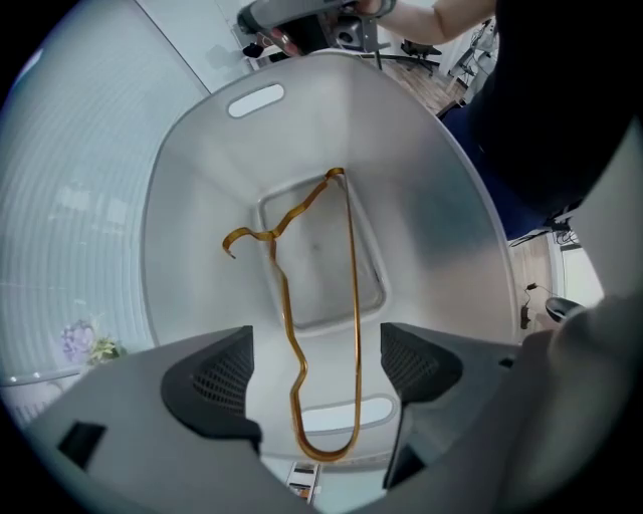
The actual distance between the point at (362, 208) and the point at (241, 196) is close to 0.25 metres.
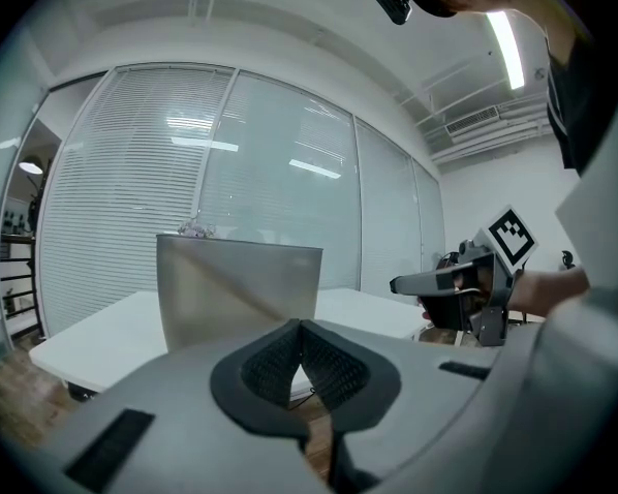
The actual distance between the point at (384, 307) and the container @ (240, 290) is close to 0.62 metres.
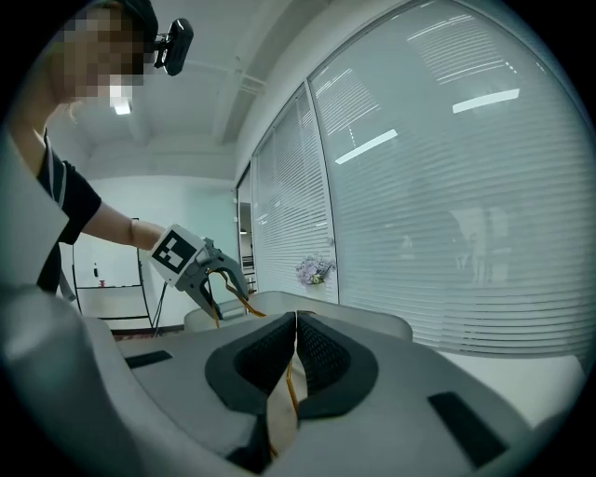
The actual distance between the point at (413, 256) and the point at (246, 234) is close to 2.27 metres.
